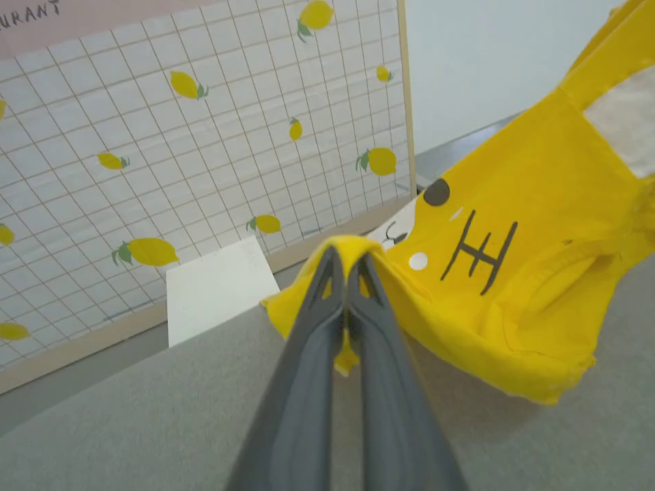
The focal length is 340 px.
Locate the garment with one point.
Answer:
(546, 273)

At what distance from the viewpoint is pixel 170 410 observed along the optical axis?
26.5 cm

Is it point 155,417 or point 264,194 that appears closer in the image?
point 155,417

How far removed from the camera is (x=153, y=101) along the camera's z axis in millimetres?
592

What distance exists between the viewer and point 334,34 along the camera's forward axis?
0.655 meters

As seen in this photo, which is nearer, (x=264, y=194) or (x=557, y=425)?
(x=557, y=425)

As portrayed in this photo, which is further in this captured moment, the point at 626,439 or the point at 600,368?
the point at 600,368

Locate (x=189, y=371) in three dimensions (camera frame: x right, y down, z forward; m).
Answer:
(-0.121, 0.110, 0.294)

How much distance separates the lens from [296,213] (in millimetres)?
837

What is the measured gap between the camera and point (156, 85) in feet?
1.905

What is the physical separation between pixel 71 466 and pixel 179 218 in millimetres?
543

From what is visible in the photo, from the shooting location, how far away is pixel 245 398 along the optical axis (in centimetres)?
25.6

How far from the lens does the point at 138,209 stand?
68.0 cm

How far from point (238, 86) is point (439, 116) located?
2.318ft

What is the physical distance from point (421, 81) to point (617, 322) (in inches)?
36.62

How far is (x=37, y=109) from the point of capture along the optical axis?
52.8 cm

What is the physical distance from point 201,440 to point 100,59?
60.3 centimetres

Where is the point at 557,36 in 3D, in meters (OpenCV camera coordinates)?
(0.811, -0.738, 1.106)
